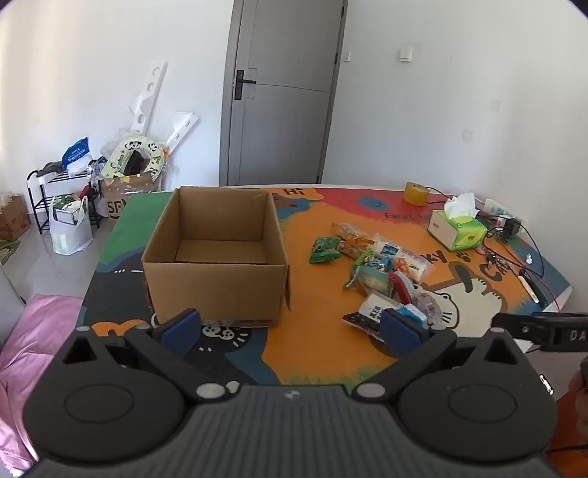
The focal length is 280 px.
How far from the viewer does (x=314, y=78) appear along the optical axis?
5.956ft

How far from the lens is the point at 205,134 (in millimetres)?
1805

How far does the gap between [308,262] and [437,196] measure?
0.684 meters

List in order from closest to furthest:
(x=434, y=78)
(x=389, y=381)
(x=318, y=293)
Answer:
(x=389, y=381), (x=318, y=293), (x=434, y=78)

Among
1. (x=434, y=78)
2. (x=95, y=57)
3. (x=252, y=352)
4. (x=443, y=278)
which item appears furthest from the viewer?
(x=95, y=57)

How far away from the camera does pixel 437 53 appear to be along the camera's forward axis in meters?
0.923

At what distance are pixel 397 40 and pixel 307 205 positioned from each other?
1.303 meters

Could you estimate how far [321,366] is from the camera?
28.6cm

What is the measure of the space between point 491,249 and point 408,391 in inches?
27.29

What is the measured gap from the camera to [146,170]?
1.529 m

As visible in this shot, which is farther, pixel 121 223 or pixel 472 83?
pixel 472 83

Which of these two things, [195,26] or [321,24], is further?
[321,24]

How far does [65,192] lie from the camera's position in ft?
4.888

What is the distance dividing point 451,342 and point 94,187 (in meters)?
2.124

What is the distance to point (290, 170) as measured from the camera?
2.198 metres

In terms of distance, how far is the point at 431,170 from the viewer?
1141 mm

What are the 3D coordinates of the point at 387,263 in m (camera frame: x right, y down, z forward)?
(0.159, 0.029, 0.438)

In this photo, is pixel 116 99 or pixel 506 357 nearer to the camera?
pixel 506 357

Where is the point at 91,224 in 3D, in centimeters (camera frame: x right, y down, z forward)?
(-152.5, -16.2, 166.9)

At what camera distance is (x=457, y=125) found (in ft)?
3.093

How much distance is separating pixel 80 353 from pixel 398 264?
0.429 metres

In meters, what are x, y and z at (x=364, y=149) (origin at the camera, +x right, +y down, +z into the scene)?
(0.465, -0.623, 1.652)

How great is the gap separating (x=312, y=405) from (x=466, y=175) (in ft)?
3.922
